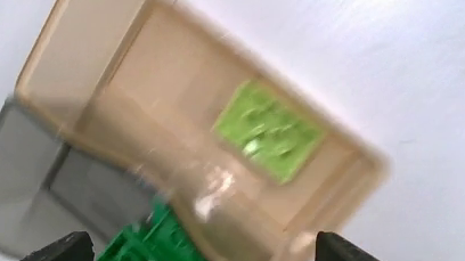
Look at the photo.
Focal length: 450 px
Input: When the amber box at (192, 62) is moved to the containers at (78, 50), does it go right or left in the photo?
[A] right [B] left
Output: [B]
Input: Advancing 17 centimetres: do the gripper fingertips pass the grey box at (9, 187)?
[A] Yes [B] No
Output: [A]
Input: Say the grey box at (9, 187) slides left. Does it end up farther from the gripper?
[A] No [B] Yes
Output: [B]
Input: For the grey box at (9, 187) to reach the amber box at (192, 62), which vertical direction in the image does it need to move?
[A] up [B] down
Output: [A]
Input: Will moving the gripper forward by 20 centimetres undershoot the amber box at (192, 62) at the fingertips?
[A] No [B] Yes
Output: [A]
